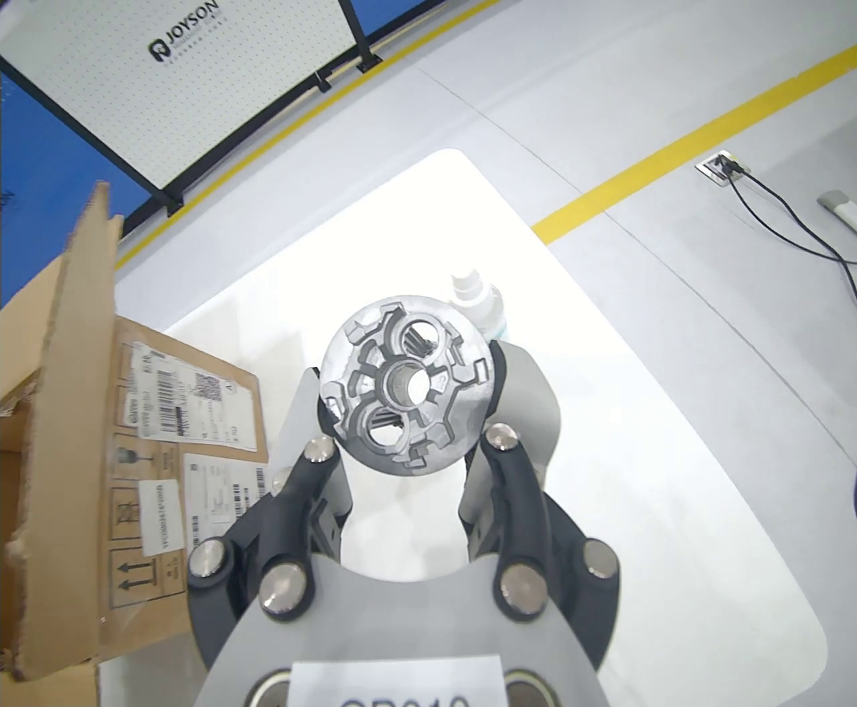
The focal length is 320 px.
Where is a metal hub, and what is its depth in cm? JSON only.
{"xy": [397, 428], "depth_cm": 9.5}
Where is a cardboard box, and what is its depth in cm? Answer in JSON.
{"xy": [84, 433], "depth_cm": 18.0}
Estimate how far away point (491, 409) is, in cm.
9.3
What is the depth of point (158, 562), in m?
0.200
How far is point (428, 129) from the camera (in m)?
1.465
